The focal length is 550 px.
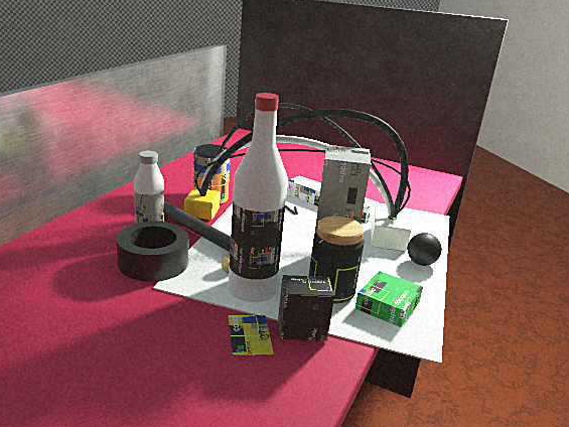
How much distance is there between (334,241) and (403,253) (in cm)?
25.7

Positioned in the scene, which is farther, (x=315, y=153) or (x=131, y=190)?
(x=315, y=153)

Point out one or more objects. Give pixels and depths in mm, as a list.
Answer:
- box (389, 298): 814 mm
- bottle (258, 209): 756 mm
- ball (424, 249): 938 mm

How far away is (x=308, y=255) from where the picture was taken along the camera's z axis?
966 mm

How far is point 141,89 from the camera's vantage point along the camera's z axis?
124.9 centimetres

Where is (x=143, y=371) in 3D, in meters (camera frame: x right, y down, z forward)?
(-0.174, 0.195, 0.670)

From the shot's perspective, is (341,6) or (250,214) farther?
(341,6)

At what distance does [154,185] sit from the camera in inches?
35.84

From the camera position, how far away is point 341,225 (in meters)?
0.82

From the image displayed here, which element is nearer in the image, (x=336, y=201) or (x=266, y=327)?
(x=266, y=327)

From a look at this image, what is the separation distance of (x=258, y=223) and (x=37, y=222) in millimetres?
533

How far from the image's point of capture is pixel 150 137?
4.356 ft

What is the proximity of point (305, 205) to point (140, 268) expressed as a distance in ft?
1.40

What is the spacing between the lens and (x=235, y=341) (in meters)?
0.73

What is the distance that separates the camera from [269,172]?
0.74m

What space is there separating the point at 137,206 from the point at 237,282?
0.793 ft

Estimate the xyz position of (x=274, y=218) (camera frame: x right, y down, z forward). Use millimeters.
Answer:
(-14, 6, 770)

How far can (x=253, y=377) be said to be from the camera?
2.235ft
